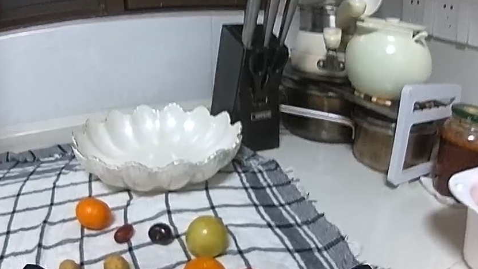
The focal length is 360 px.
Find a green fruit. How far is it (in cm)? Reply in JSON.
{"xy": [206, 236], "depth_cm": 38.1}
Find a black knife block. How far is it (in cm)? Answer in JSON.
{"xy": [251, 103], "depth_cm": 63.5}
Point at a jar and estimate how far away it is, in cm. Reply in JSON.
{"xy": [468, 135], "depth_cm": 42.6}
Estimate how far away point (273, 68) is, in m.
0.595
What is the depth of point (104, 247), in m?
0.411
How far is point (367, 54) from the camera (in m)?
0.499
